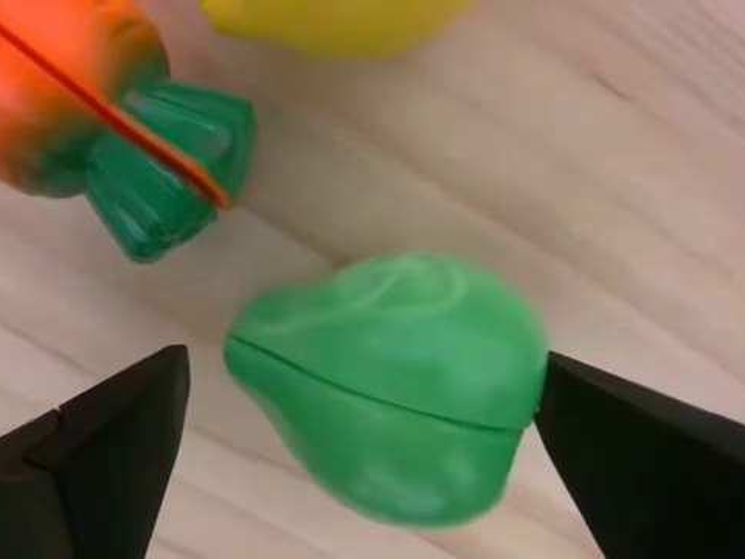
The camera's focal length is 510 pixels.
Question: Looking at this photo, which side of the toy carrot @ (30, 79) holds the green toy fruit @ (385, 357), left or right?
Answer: Right.

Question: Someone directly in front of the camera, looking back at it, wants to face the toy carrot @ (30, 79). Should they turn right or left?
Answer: Right.

